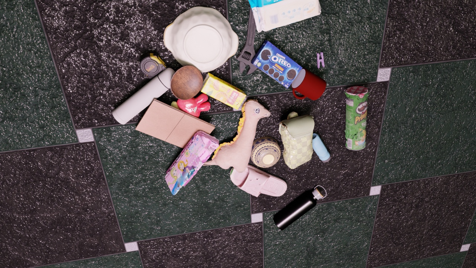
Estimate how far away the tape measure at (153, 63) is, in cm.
98.8
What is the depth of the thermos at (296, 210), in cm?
132.9
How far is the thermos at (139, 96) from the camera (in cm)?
102.0
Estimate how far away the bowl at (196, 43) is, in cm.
97.3
